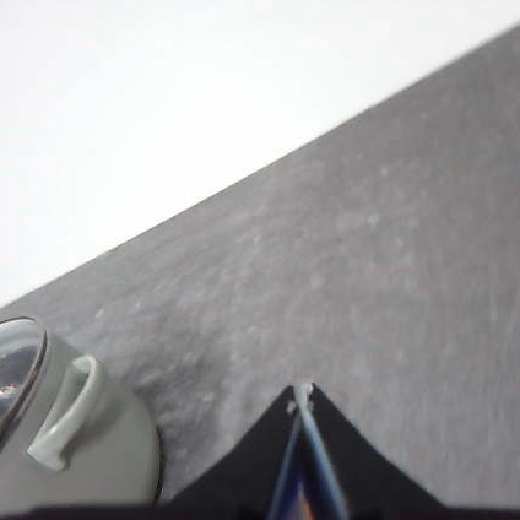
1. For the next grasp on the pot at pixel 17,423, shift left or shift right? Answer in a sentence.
To reach the pot at pixel 17,423, the hand has to go left.
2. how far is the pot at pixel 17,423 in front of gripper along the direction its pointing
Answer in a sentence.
The fingertips would draw level with the pot at pixel 17,423 after a forward move of 6.2 inches.
